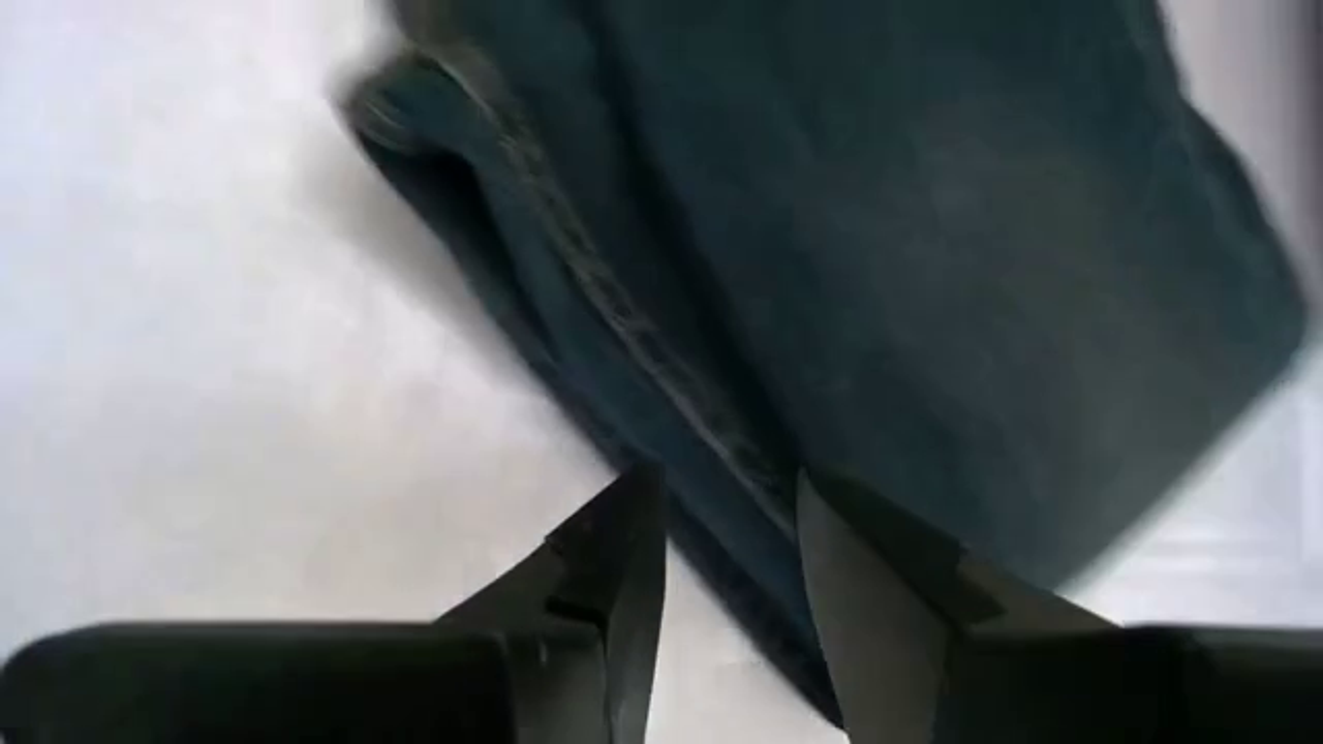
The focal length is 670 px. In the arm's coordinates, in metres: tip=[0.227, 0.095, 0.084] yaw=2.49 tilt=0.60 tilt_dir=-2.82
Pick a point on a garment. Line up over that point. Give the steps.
Garment: at (860, 238)
Going straight down, the gripper lands at: (620, 478)
Offset right in the picture ≈ 0.067 m
Offset up in the picture ≈ 0.067 m
Picture right, in the arm's axes = (cos(yaw), sin(yaw)) = (cos(2.49), sin(2.49)) = (-0.795, 0.606)
Picture up, in the arm's axes = (-sin(yaw), cos(yaw)) = (-0.606, -0.795)
Move = offset right × picture right + offset up × picture up = 0.067 × (-0.795, 0.606) + 0.067 × (-0.606, -0.795) = (-0.094, -0.013) m
New position = tip + move = (0.227, 0.095) + (-0.094, -0.013) = (0.133, 0.082) m
Length of the move = √((-0.094)² + (-0.013)²) = 0.095 m
Already lined up (within 0.02 m)? 0.095 ≥ 0.02, so no
